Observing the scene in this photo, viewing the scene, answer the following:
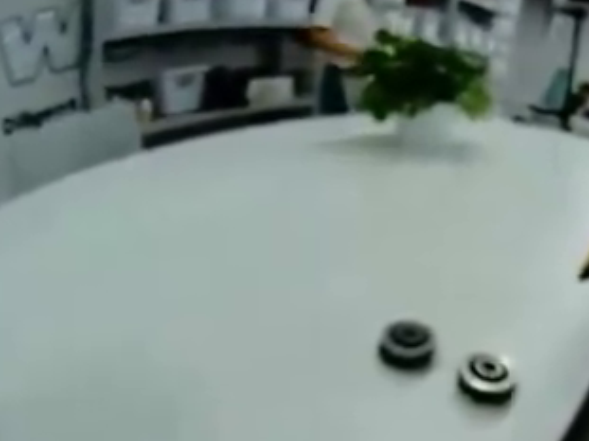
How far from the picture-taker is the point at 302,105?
2911 millimetres

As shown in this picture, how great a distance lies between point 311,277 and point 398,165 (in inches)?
19.32

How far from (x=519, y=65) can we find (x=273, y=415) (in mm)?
5348

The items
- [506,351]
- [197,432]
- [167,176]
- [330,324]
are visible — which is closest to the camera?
[197,432]

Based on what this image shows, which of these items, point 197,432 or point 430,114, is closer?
point 197,432

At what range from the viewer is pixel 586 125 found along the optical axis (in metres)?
2.693

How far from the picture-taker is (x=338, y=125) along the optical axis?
4.343ft

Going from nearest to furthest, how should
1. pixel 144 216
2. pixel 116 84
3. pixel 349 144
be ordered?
pixel 144 216 → pixel 349 144 → pixel 116 84

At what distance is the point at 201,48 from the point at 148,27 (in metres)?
0.784

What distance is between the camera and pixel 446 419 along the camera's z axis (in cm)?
22.4

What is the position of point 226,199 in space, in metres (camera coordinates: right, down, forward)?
(-0.112, -0.037, 0.658)

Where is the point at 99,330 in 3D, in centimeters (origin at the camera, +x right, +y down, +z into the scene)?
(-19.5, 9.1, 35.0)

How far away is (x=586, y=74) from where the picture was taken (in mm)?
3827

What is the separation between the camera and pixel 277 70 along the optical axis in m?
3.055

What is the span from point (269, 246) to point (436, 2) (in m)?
3.663

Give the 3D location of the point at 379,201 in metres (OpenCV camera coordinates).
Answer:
(0.130, -0.030, 0.614)

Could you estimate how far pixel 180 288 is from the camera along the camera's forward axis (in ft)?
1.337

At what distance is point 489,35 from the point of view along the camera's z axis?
3663 mm

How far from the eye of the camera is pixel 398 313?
33.9 cm

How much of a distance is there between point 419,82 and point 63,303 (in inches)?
31.97

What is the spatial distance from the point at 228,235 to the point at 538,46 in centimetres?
514.0

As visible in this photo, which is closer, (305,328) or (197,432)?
(197,432)

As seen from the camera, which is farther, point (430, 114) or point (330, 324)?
point (430, 114)
